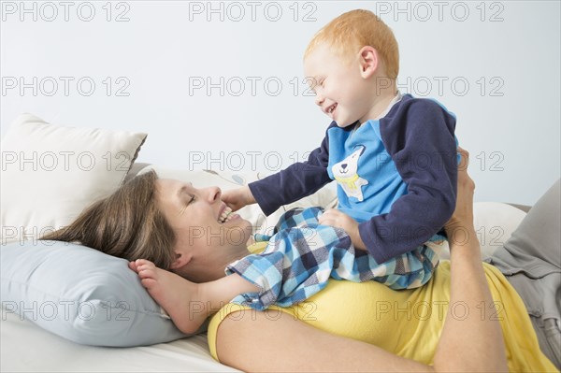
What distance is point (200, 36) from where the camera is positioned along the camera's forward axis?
2.71m

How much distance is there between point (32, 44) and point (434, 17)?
188 centimetres

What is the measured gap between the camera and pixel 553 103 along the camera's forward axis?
2.59m

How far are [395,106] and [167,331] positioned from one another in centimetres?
66

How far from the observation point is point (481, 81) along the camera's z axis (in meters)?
2.60

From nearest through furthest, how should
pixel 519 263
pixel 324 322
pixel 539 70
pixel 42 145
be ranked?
1. pixel 324 322
2. pixel 519 263
3. pixel 42 145
4. pixel 539 70

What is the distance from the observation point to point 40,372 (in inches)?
39.4

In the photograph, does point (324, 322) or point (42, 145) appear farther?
point (42, 145)

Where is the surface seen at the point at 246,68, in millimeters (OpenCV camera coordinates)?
(-155, -535, 2699)

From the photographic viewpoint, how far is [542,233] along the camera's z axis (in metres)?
1.55

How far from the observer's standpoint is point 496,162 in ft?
8.68

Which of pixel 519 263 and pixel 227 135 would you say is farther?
pixel 227 135

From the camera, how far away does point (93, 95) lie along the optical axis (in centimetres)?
282

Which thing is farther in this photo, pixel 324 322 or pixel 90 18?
pixel 90 18

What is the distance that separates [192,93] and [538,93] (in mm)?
1541

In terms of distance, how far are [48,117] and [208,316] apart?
199 cm

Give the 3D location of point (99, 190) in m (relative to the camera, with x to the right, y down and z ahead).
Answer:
(-0.62, 0.01, 2.04)

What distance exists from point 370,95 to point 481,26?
1.54 m

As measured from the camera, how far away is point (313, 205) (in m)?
2.14

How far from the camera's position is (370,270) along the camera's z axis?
1.16 metres

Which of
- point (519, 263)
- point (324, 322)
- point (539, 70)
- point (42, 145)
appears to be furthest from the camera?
point (539, 70)

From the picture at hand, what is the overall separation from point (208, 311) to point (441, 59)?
1.82 m

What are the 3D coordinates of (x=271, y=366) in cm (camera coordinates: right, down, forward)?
(-2, 32, 105)
